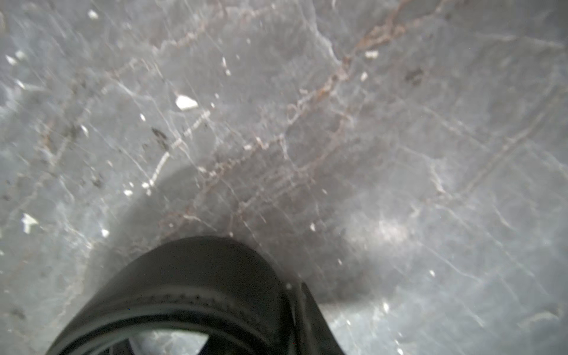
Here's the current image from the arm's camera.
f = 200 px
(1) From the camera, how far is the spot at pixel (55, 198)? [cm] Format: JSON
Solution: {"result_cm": 10.0}
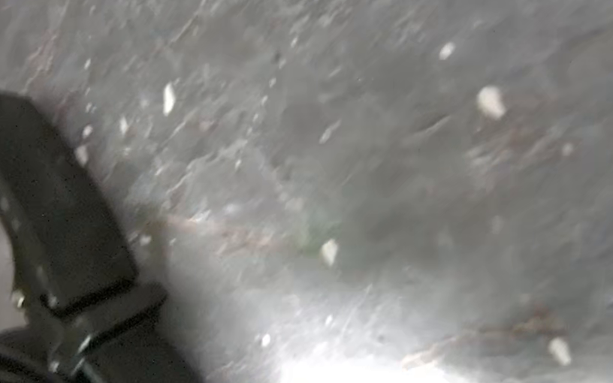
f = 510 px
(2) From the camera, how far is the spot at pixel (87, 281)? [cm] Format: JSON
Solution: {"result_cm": 13.1}
